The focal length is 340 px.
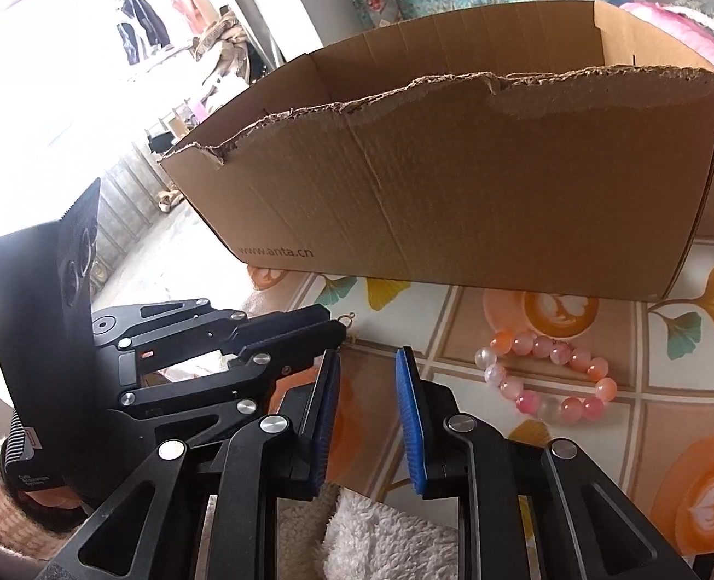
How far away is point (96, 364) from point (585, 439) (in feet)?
0.658

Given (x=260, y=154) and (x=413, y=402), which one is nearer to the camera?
(x=413, y=402)

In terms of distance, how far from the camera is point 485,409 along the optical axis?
127 mm

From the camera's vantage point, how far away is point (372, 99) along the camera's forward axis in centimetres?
10.2

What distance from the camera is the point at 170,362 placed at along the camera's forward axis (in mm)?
145

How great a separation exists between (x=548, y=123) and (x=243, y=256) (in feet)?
0.750

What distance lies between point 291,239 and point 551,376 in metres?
0.161

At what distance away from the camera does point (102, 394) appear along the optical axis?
0.319ft

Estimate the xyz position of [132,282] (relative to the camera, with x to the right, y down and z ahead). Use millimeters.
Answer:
(-1285, -34, 1611)

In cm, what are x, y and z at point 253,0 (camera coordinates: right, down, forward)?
(-59.5, -158.4, 127.0)

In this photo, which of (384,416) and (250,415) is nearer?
(250,415)

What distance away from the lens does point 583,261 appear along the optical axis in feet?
0.392

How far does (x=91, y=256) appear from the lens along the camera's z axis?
115 millimetres

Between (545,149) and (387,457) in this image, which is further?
(387,457)

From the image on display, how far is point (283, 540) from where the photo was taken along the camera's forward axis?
0.155m

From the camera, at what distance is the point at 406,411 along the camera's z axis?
9.2 cm

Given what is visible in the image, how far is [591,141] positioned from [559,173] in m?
0.017
